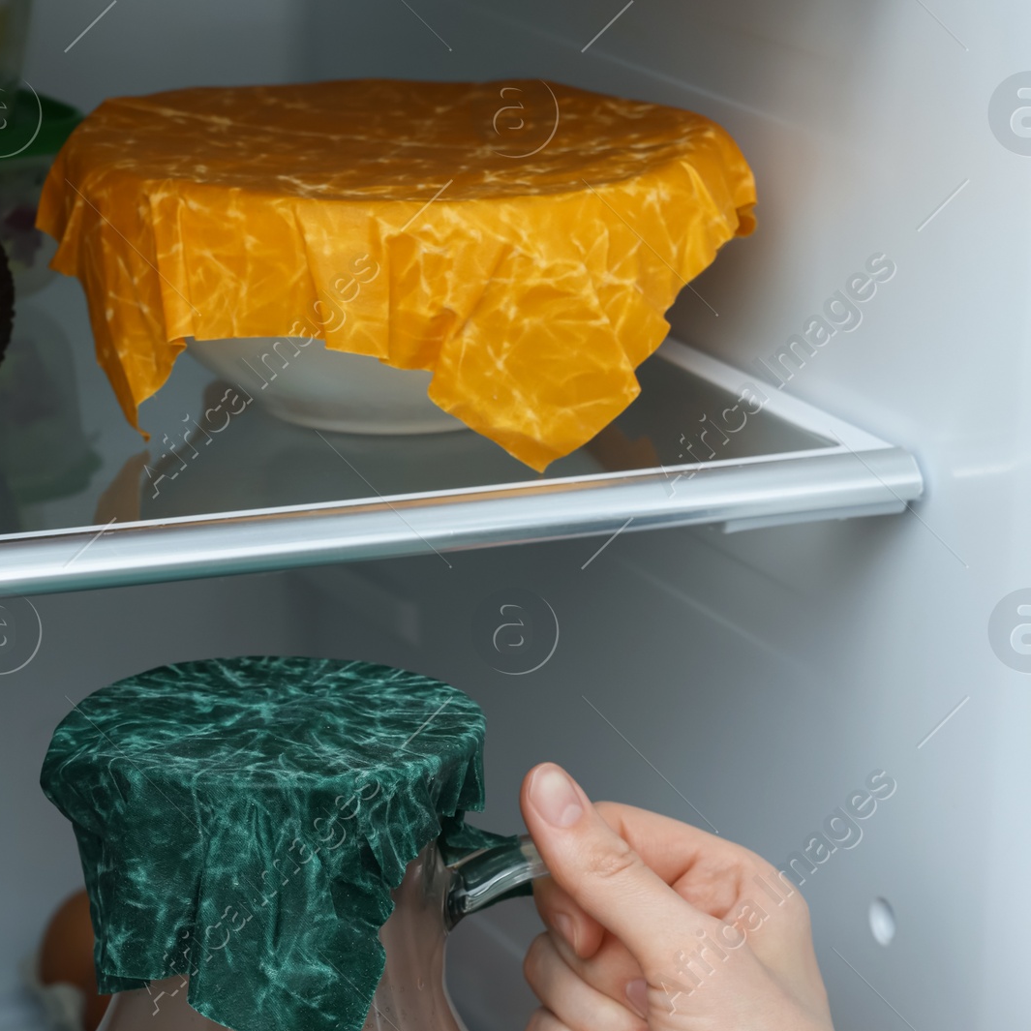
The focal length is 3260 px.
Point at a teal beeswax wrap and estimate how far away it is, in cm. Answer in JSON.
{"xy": [260, 828], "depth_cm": 84.7}
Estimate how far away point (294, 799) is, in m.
0.847
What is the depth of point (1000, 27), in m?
0.923
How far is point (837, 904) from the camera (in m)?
1.048
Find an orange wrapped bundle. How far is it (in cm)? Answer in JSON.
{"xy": [400, 233], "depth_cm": 95.4}
